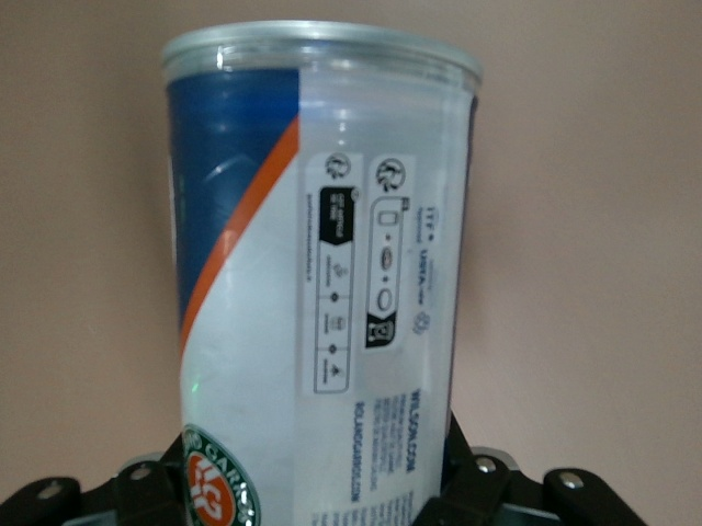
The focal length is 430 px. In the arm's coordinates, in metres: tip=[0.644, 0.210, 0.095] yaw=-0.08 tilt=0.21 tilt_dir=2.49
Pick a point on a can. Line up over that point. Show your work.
Can: at (317, 274)
Spot straight below the gripper: (325, 419)
Offset right in the picture ~ 0.015 m
Offset up in the picture ~ 0.058 m
Picture right, in the arm's axes = (cos(yaw), sin(yaw)) = (cos(-0.08), sin(-0.08)) = (0.997, -0.080)
Picture up, in the arm's axes = (-sin(yaw), cos(yaw)) = (0.080, 0.997)
Move = offset right * picture right + offset up * picture up = 0.015 * (0.997, -0.080) + 0.058 * (0.080, 0.997) = (0.020, 0.057) m
Target = tip + move = (0.644, 0.210) + (0.020, 0.057) = (0.664, 0.267) m
Length of the move = sqrt(0.020**2 + 0.057**2) = 0.060 m
Lined up already (within 0.02 m)? 0.060 >= 0.02, so no
